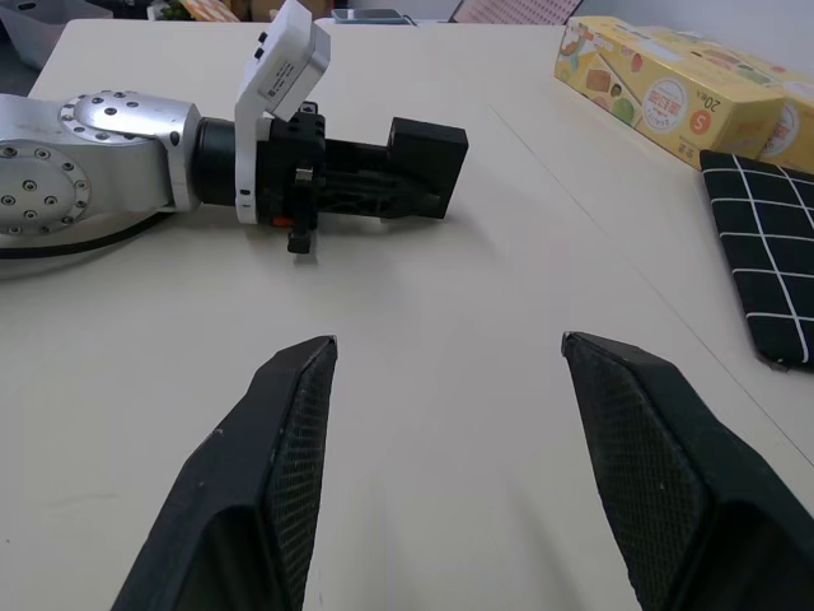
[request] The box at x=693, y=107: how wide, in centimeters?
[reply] 7.7 centimeters
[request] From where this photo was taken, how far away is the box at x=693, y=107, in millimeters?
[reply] 419 millimeters
